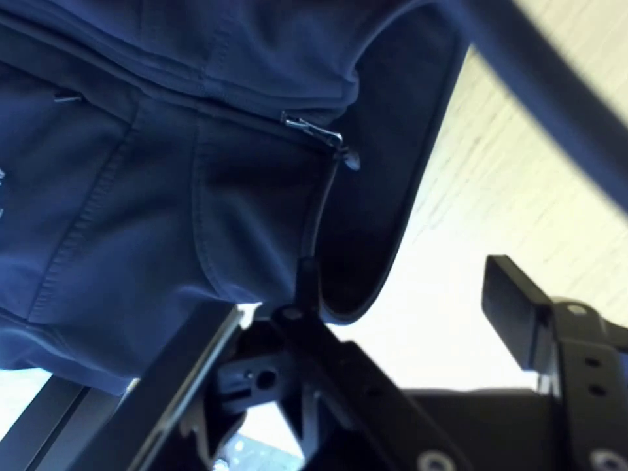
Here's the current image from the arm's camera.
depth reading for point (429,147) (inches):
9.5
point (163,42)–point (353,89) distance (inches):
3.6
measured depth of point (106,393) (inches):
14.6
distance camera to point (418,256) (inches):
10.9
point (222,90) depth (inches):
9.2
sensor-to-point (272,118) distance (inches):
9.5
